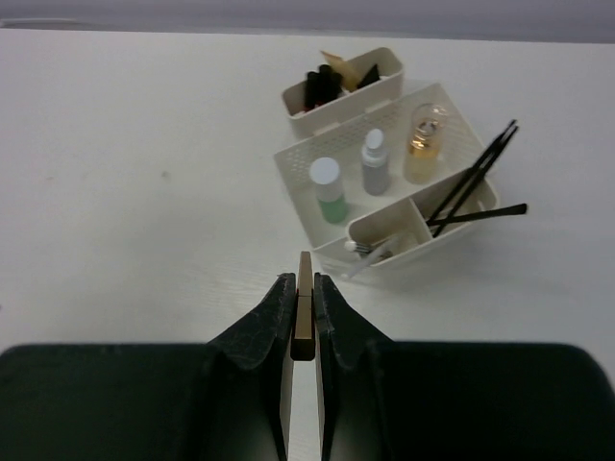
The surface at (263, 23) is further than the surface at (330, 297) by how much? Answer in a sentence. It's 48.9 centimeters farther away.
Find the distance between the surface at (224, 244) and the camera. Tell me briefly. Looks like 49.1 centimeters.
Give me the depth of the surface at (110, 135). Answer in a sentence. It's 57.8 centimeters away.
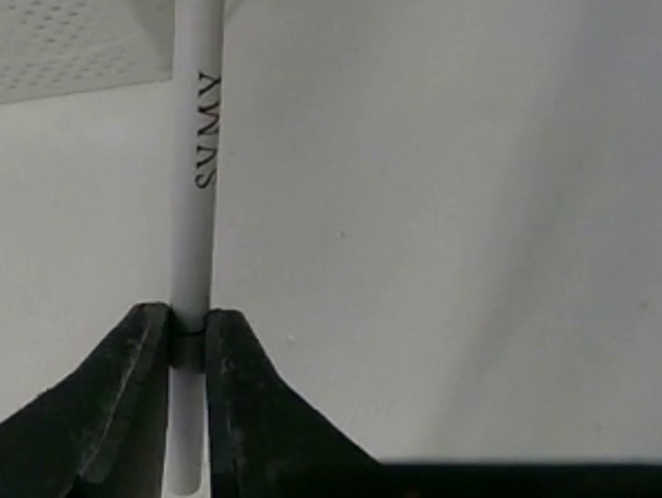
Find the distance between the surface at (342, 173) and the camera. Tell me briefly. Looks like 40.7 centimeters.
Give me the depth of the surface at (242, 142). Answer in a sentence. It's 41.7 centimeters away.
